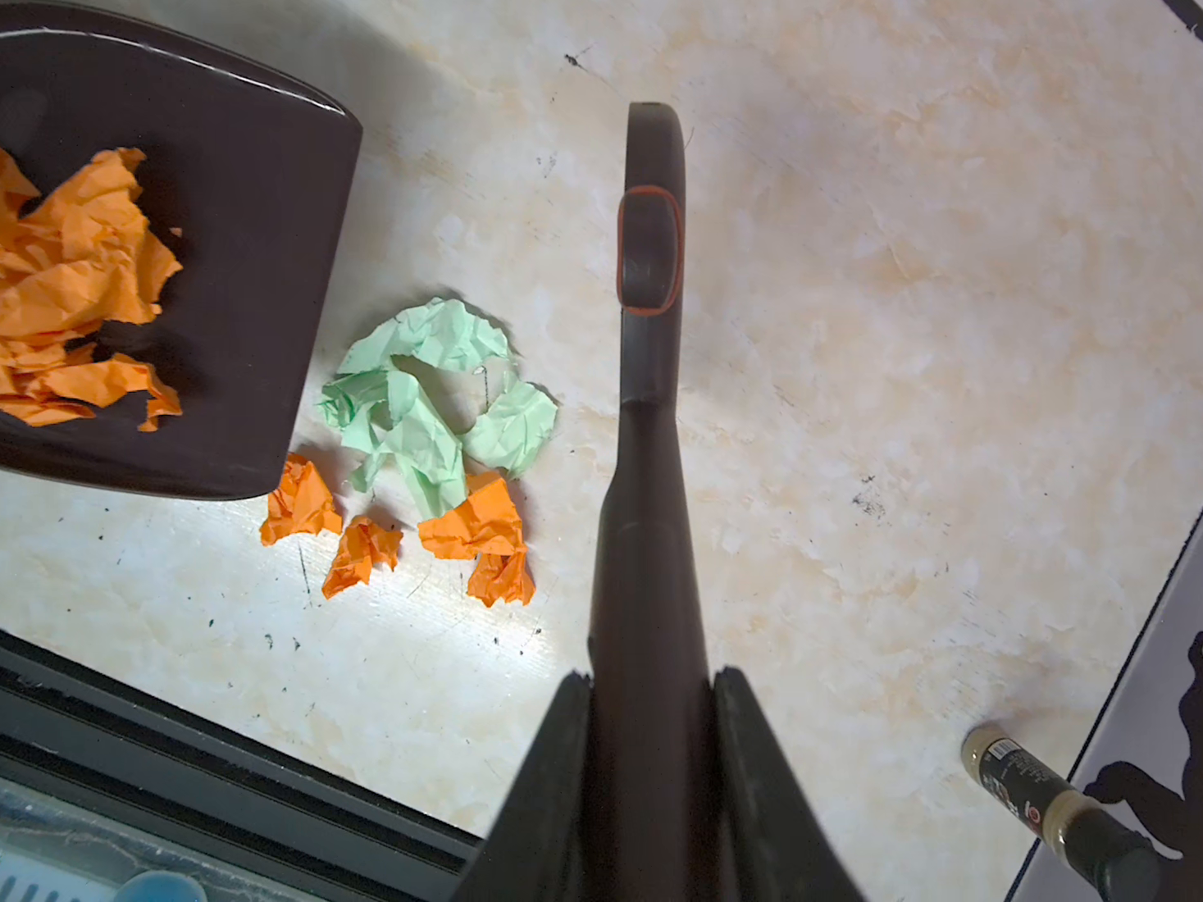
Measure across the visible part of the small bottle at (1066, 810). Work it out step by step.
Physical size ≈ 3.7 cm
Edge pixels: (1039, 839), (1082, 793)
Size in pixels = √((1082 - 1039)² + (839 - 793)²) = 63 px
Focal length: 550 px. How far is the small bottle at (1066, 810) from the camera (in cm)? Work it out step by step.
Depth = focal length · physical size / size in pixels = 550 · 3.7 / 63 = 32.3 cm
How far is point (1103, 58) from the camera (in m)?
0.396
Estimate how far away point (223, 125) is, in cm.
24.2
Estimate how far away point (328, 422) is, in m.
0.305
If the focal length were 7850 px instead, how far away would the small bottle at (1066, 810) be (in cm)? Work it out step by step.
Depth = focal length · physical size / size in pixels = 7850 · 3.7 / 63 = 461.0 cm
